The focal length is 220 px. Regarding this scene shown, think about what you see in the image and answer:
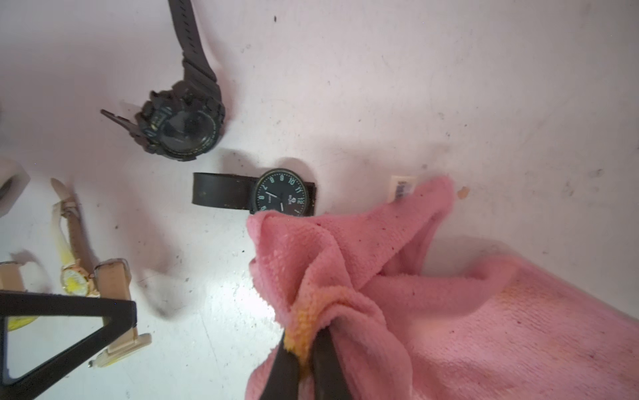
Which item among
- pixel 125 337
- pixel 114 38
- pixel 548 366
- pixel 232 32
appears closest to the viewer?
pixel 548 366

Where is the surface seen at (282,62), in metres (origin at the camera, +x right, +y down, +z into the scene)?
(-0.020, -0.095, 0.167)

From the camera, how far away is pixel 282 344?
0.071 meters

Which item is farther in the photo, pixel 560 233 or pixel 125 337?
pixel 125 337

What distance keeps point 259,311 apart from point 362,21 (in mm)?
209

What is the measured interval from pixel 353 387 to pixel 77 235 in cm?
28.6

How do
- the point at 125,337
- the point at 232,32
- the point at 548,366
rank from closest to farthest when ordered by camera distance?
the point at 548,366, the point at 125,337, the point at 232,32

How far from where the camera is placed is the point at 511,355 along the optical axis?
0.115 m

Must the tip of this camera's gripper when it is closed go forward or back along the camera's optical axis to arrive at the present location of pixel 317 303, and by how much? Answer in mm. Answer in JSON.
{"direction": "back", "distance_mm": 21}

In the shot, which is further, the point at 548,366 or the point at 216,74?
the point at 216,74

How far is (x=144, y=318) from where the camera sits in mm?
205

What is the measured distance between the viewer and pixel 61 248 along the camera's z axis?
217mm

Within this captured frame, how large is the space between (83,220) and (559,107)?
38.5 cm

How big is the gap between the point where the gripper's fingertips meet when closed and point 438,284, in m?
0.075

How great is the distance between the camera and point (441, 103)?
14.0cm

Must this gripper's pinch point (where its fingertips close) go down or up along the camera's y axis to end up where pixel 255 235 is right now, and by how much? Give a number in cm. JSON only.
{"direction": "up", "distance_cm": 3.7}

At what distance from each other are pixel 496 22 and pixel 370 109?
83mm

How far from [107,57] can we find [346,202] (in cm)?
26.1

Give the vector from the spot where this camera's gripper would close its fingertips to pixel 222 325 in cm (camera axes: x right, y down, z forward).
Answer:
(-7.1, 4.5, 8.8)

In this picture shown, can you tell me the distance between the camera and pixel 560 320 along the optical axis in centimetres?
10.9

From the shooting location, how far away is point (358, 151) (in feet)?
0.503

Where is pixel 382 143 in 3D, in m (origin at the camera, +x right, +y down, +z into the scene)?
(0.049, -0.035, 0.149)

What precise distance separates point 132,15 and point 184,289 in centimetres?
23.7

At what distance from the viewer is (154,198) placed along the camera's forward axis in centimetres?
20.0

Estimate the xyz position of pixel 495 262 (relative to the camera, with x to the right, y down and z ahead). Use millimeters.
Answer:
(102, 32, 122)

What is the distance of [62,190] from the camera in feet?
0.739

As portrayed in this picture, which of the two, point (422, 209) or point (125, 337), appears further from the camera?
point (125, 337)
